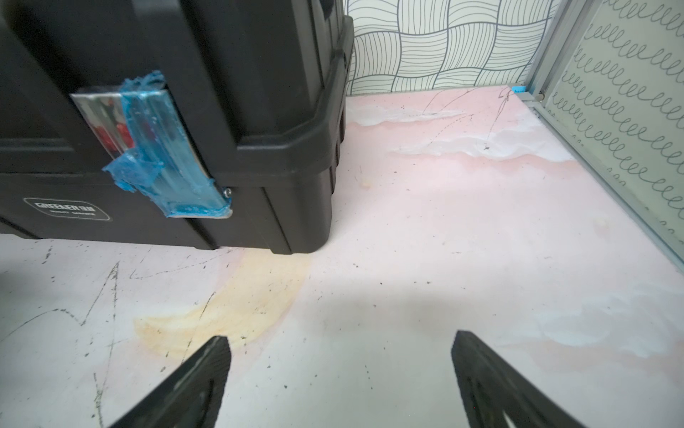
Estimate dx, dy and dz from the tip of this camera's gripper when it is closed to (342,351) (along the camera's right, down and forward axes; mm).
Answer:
(2, 36, 63)

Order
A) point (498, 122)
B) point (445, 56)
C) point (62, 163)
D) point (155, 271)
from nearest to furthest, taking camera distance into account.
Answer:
point (62, 163)
point (155, 271)
point (498, 122)
point (445, 56)

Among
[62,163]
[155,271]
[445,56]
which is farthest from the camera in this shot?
[445,56]

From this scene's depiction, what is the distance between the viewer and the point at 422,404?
5.42 inches

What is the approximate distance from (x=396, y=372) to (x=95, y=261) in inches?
10.70

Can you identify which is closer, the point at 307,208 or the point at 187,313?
the point at 307,208

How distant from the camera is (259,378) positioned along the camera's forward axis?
5.97 inches

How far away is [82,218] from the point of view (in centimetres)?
19.2

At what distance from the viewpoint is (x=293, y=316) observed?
0.174 metres

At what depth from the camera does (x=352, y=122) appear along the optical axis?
13.01 inches

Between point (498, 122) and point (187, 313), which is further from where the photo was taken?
point (498, 122)

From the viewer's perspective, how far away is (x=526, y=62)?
37.7 centimetres

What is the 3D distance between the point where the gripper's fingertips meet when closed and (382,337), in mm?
78

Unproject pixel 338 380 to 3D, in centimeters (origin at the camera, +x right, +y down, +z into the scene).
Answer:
(0.0, 9.8, 14.8)

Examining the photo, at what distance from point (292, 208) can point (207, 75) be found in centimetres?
7.9

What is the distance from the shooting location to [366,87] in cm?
40.2

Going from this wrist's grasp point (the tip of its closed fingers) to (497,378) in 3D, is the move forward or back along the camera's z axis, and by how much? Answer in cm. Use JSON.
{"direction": "back", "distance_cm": 2.3}

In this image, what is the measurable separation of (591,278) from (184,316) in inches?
11.93

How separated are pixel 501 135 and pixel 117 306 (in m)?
0.414

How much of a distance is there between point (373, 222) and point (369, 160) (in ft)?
0.277

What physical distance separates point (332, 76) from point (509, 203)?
19.4 centimetres

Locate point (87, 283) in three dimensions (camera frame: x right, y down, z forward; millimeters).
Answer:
(-215, 59, 205)

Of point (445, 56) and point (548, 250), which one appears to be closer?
point (548, 250)

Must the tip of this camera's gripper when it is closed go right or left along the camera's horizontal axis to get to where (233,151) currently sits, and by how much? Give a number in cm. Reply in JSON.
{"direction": "left", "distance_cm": 4.9}

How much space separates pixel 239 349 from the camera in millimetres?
163

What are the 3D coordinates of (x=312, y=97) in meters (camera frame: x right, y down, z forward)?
(-0.012, -0.050, 0.114)

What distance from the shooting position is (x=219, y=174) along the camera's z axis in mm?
120
